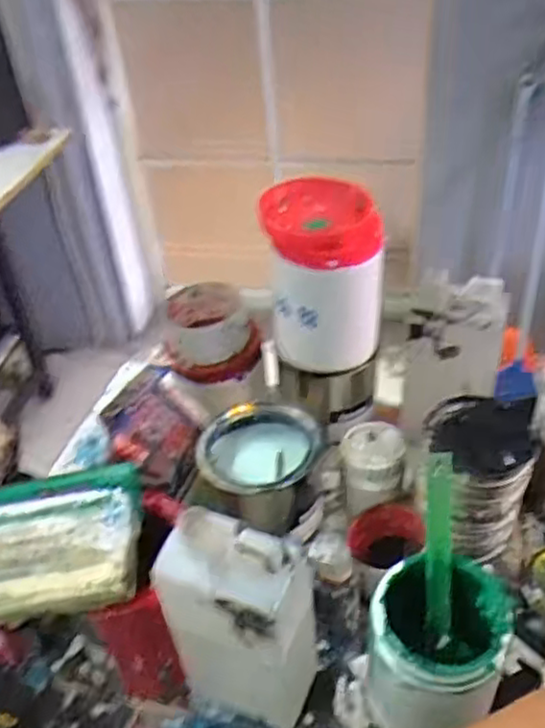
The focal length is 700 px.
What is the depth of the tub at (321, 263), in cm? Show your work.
Opposite edges: (315, 175), (340, 372)
Physical span ~ 19.0 cm
Apparent span = sqrt((340 - 315)**2 + (372 - 175)**2) = 199 px
Distance = focal length * physical span / apparent span = 700 * 19.0 / 199 = 66.8 cm
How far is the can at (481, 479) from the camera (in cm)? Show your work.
Opposite edges: (481, 396), (481, 562)
Physical span ~ 16.0 cm
Apparent span = 562 - 396 = 166 px
Distance = focal length * physical span / apparent span = 700 * 16.0 / 166 = 67.5 cm
